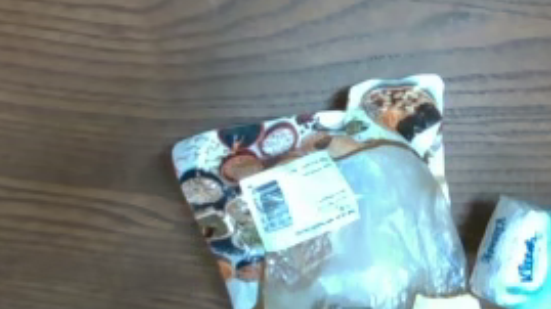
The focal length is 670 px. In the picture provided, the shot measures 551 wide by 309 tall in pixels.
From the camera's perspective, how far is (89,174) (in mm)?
358

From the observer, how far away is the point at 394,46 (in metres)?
0.37

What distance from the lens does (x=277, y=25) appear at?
36.8 cm

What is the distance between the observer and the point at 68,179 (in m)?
0.36

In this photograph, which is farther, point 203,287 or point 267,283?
point 203,287

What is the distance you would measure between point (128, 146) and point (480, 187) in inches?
7.70

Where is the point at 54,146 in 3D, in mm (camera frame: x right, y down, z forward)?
(-119, -4, 357)

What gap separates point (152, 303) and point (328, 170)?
124 mm

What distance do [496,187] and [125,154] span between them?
206 mm

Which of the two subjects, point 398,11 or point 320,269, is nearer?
point 320,269

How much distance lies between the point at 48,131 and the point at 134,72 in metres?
0.06

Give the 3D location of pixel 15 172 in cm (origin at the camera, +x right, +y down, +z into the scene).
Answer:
(-14.0, 1.0, 35.5)

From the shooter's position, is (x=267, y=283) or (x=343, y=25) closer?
(x=267, y=283)

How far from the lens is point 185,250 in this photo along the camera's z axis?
0.36 metres

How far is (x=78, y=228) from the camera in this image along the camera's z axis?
0.36 m

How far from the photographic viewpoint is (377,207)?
33.5 cm

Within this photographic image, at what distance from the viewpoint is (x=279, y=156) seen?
31.8cm

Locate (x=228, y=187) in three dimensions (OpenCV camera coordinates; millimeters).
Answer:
(-22, 16, 309)

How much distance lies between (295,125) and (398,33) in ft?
0.29

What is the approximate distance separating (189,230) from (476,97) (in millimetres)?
174

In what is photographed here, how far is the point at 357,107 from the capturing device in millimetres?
346
